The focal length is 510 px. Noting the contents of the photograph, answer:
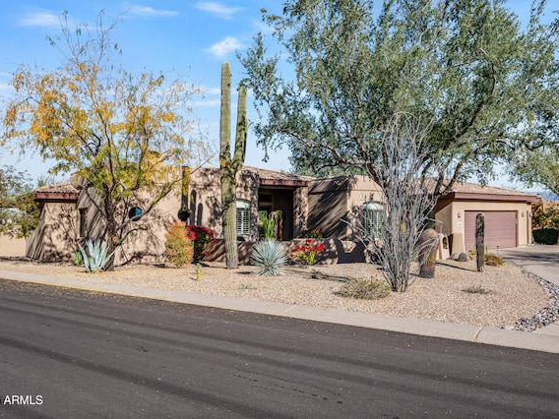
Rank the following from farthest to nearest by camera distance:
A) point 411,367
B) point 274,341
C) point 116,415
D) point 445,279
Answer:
point 445,279
point 274,341
point 411,367
point 116,415

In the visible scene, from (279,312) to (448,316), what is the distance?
3.47 meters

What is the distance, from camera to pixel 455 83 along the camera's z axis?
15.2m

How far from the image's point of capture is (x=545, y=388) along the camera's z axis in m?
5.86

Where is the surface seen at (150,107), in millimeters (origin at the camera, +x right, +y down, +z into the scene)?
(-4478, -3527, 17675)

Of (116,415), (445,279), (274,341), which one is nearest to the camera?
(116,415)

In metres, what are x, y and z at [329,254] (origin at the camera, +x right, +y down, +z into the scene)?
(2.04, 1.84, 20.81)

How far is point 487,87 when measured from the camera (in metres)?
15.2

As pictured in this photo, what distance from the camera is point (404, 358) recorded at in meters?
7.13

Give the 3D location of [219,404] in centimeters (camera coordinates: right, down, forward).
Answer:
(-61, 200, 523)

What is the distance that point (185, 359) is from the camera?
695cm

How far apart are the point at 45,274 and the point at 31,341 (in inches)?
412

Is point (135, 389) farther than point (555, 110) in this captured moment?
No

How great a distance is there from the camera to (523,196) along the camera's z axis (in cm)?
3003

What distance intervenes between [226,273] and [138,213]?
6.17 meters

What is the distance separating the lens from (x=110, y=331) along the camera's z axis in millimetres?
8598

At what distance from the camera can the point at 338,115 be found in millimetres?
17124

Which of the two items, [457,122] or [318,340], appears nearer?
[318,340]

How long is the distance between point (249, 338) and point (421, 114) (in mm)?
10166

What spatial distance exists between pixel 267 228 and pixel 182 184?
3.96m

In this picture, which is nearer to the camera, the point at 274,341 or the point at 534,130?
the point at 274,341

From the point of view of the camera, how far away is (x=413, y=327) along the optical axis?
9.33m

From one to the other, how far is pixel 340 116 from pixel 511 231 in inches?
708
